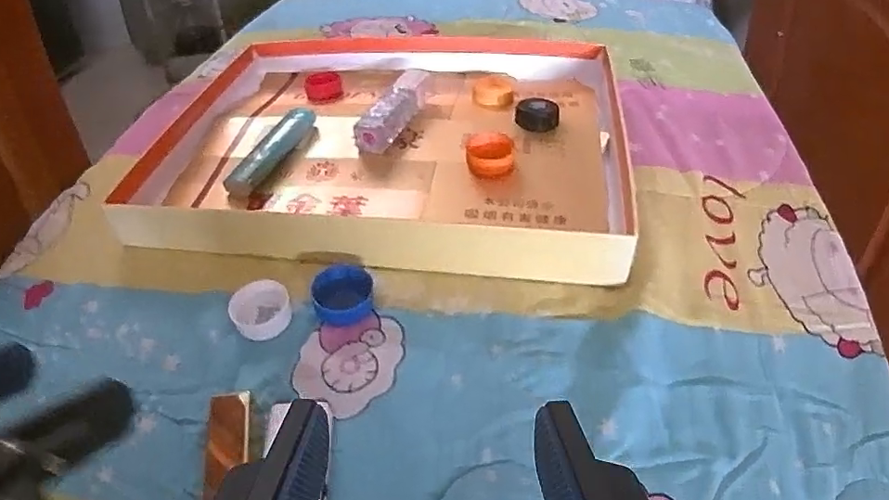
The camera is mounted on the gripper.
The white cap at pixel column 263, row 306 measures 3.0 cm across.
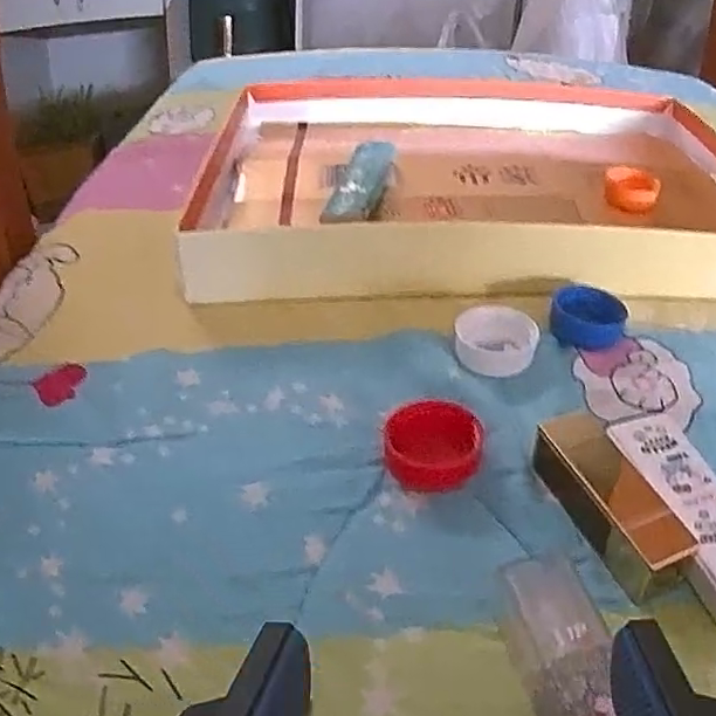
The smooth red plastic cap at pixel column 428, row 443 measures 3.1 cm across.
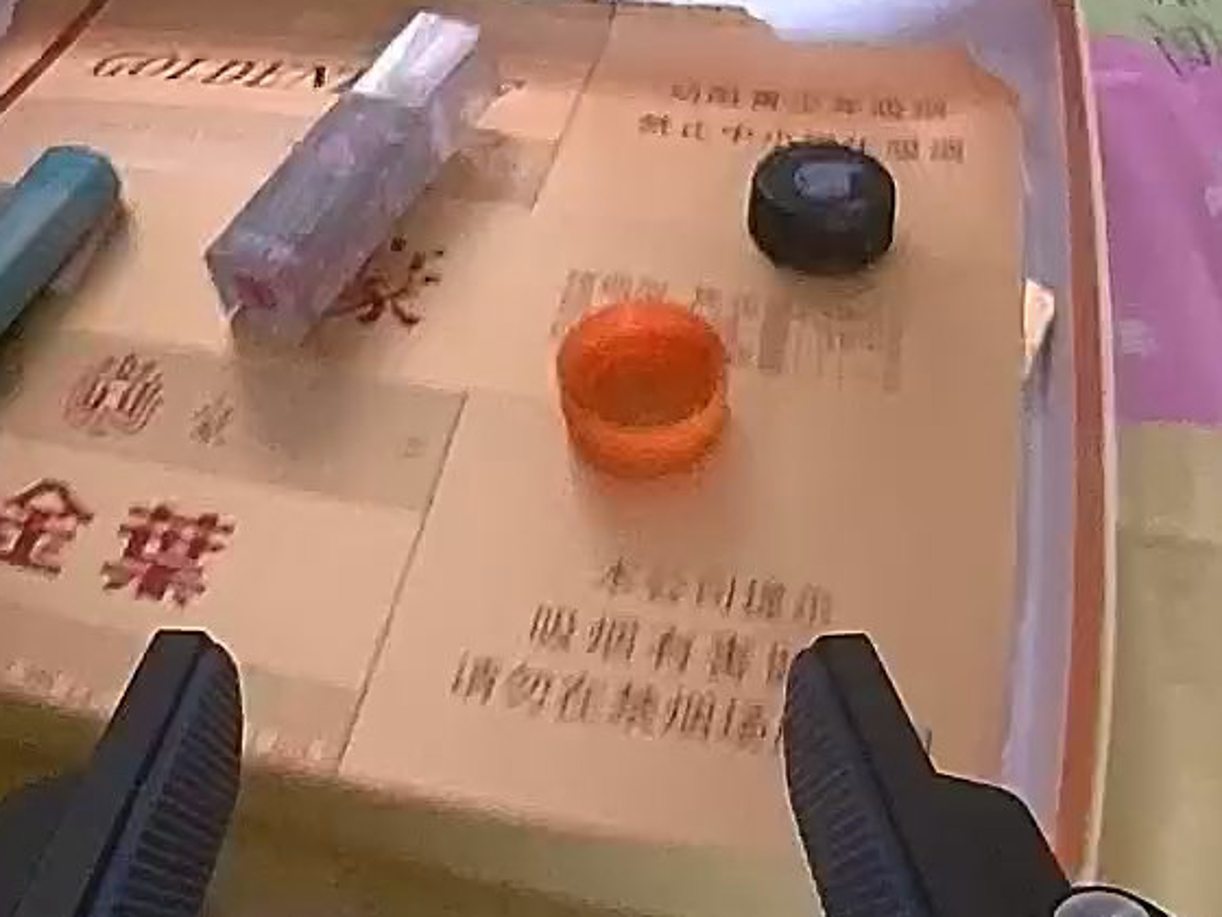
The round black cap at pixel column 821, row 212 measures 2.9 cm across.
